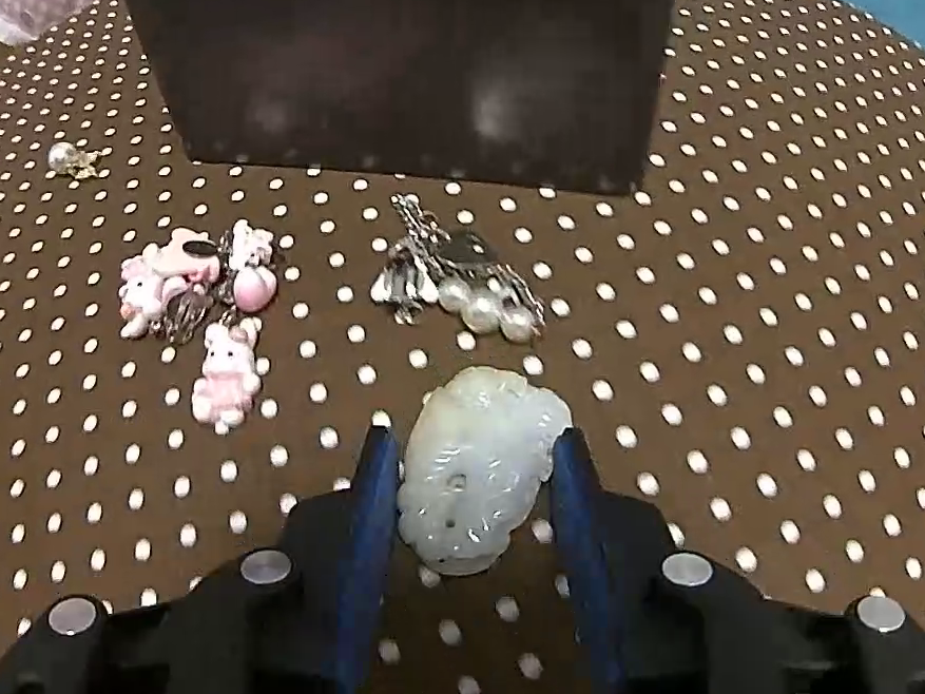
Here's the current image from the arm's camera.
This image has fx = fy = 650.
Input: Quick check: width of the pale jade pendant?
Output: 2.7 centimeters.
Input: Estimate the true distance between the pale jade pendant at (481, 464) and the dark metal box at (398, 42).
Output: 9.8 centimeters.
Input: Guess how far the pale jade pendant is from the lens.
Output: 11.4 centimeters.
Input: Depth estimate for the dark metal box, please.
Output: 14.7 centimeters.
